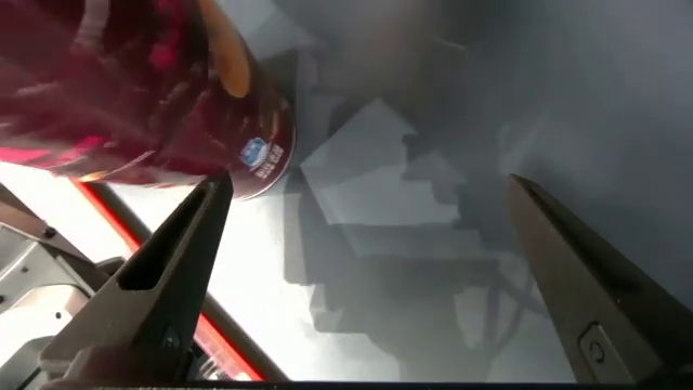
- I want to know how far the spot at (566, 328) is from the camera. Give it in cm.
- Close to 8.6 centimeters.
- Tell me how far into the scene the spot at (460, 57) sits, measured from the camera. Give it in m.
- About 0.196 meters.
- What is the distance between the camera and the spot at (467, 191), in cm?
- 18.7 centimeters, roughly.
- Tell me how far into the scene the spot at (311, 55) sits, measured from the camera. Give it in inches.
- Somewhere near 7.6 inches.
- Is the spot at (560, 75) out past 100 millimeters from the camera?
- Yep
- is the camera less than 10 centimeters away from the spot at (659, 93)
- Nope
